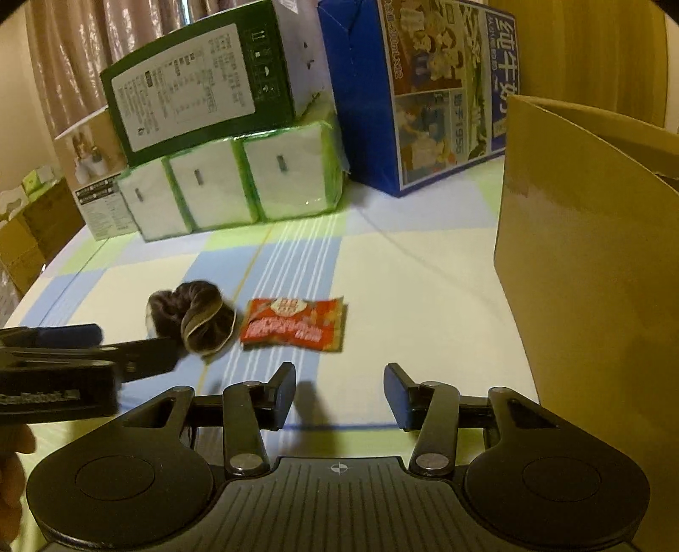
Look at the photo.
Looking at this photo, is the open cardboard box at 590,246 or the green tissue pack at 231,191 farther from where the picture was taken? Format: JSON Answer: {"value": "green tissue pack"}
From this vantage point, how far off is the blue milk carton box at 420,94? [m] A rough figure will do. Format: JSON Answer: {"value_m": 0.27}
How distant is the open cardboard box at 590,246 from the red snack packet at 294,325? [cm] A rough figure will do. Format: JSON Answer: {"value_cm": 16}
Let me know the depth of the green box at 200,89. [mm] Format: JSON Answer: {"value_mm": 230}
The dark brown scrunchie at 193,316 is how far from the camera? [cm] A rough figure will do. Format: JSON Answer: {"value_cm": 19}
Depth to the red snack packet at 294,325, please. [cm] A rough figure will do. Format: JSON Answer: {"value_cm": 20}
